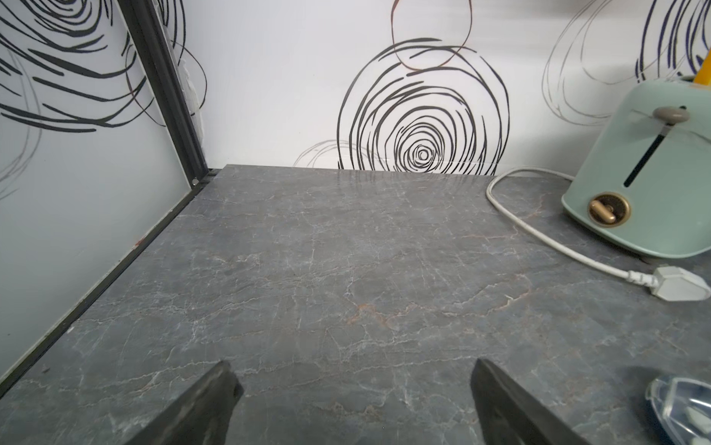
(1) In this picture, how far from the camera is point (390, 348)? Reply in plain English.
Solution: In camera coordinates, point (390, 348) has a depth of 21.5 cm.
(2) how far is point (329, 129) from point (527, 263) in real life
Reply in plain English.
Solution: The vector from point (527, 263) to point (329, 129) has a length of 36.2 cm.
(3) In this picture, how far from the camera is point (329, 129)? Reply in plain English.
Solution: In this image, the depth of point (329, 129) is roughly 46.9 cm.
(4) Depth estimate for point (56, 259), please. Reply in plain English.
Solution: Point (56, 259) is at a depth of 25.8 cm.
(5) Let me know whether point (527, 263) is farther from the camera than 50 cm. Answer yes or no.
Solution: no
